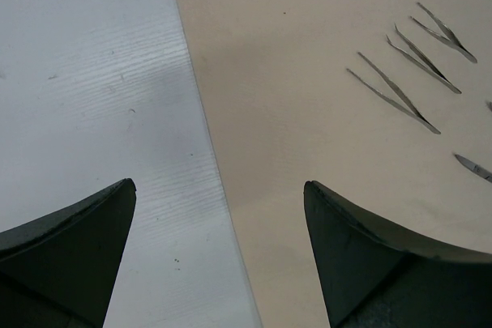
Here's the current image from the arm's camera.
### 0.5 m forward along the gripper axis — would that still leave it short of the tweezers at (x=453, y=41)?
nope

### Looking at this frame, should the TCP go left to align with the tweezers at (x=453, y=41)?
nope

